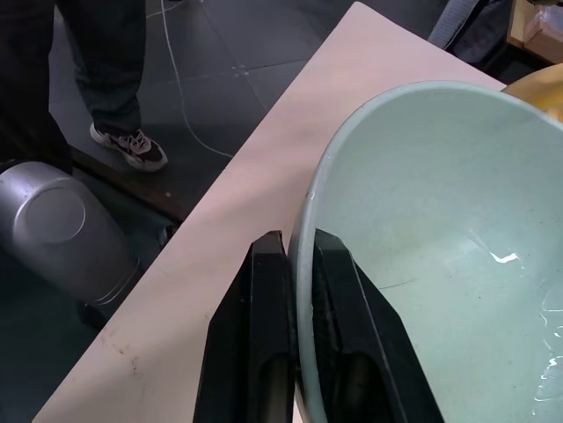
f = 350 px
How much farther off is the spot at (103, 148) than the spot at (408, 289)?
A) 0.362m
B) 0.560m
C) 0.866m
C)
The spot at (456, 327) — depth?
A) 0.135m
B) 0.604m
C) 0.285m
A)
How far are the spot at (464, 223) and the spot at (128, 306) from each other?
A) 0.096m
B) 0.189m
B)
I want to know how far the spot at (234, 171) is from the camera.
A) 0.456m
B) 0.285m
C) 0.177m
B)
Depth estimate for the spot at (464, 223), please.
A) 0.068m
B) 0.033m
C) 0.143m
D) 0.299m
C)
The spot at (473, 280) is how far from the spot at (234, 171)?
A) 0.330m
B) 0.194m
B)
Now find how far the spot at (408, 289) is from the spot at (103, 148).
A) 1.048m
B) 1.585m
A)
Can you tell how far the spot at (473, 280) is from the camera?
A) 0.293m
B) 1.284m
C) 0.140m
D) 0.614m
C)
